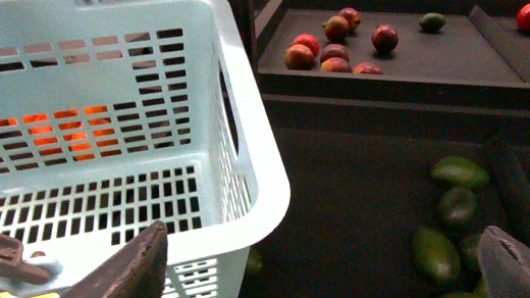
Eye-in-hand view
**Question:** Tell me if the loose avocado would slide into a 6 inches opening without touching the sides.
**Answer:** Yep

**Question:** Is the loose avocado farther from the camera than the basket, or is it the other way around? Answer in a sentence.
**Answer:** Between the loose avocado and the basket, the one lying at greater depth is the loose avocado.

